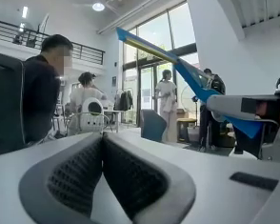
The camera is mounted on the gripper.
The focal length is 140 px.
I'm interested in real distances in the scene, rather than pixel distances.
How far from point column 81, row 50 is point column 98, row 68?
Best guess: 1.36m.
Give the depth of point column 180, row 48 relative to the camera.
I'd say 4.86m.
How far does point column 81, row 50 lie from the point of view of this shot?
6.09m.
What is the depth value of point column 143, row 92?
6.17m or so.
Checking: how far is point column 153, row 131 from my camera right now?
Point column 153, row 131 sits about 1.90m away.
